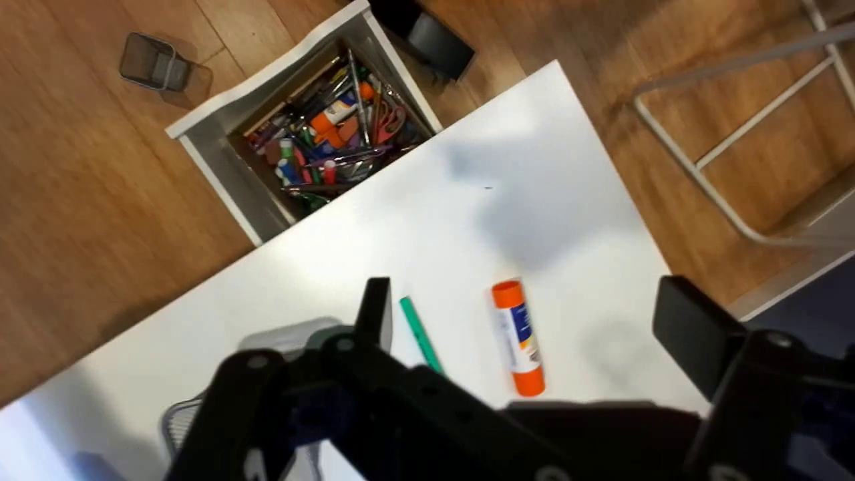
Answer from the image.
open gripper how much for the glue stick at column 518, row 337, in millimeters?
About 29 millimeters

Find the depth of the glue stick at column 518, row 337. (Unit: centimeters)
About 43.0 centimeters

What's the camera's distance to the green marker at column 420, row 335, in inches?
About 17.7 inches

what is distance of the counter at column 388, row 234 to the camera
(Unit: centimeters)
About 44.5 centimeters

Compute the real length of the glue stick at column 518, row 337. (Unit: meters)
About 0.108 meters

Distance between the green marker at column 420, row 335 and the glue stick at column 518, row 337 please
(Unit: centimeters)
About 8.8 centimeters

